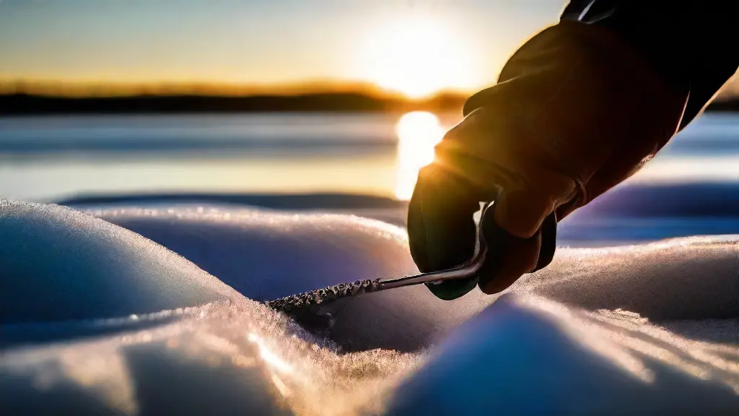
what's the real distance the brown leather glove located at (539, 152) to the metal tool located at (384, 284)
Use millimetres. 123 mm.
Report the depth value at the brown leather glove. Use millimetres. 564 mm.
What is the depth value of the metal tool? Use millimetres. 603 mm.
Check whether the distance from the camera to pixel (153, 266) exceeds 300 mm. Yes.
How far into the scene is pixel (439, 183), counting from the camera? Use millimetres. 600 mm.
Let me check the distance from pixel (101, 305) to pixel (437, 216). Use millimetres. 203 mm.
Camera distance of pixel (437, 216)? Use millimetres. 602 mm.
